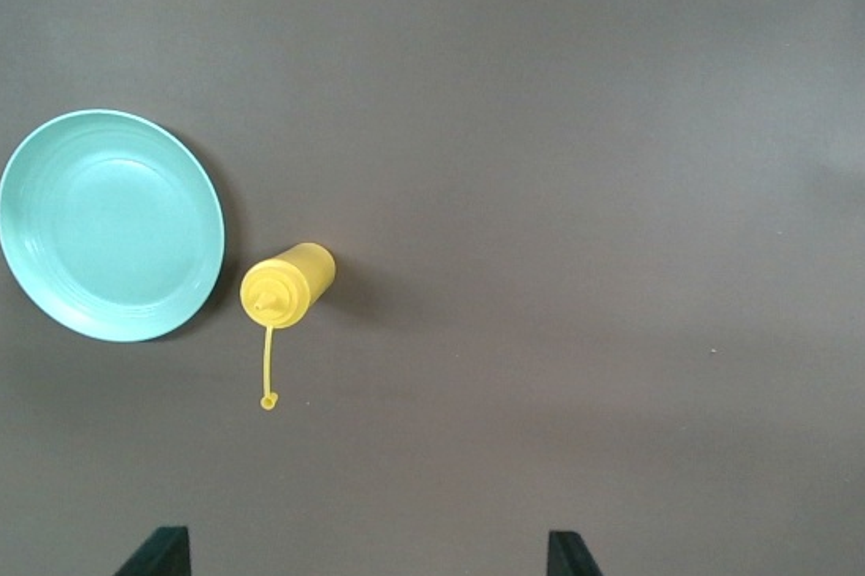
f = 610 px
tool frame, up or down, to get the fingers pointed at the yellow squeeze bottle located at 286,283 up
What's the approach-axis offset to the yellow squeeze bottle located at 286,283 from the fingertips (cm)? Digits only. 25.0
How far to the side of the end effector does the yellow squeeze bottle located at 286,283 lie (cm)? 7.1 to the left
